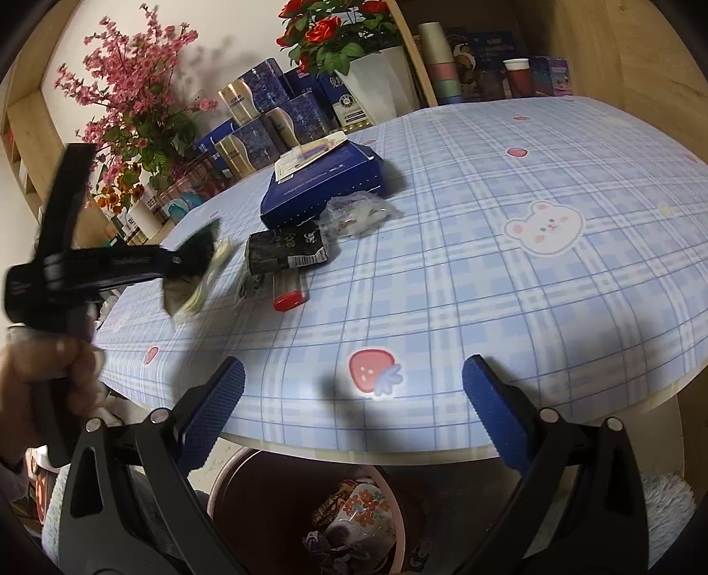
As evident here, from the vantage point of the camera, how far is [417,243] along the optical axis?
0.628 ft

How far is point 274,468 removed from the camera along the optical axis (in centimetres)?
30.8

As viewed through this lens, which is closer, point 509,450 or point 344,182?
point 509,450

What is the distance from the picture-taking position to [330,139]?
0.34 meters

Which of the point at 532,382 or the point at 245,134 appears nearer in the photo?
the point at 532,382

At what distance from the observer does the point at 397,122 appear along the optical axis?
48.4cm

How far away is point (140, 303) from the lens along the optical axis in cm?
37.0

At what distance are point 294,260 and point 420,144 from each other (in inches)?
10.26

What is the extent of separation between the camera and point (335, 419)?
13.0cm

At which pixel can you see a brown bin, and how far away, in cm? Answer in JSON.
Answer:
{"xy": [248, 486], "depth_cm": 28.1}

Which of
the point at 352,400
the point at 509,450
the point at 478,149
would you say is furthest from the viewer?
the point at 478,149

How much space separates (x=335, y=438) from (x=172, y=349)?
0.20 m

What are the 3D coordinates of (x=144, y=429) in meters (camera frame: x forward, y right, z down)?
(0.054, -0.062, 0.043)

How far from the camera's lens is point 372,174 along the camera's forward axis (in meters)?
0.23

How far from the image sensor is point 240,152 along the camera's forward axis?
2.563ft

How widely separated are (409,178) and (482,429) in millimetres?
246

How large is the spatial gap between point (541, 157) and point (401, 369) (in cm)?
25.9

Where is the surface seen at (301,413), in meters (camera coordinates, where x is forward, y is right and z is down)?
(0.138, -0.030, 0.072)
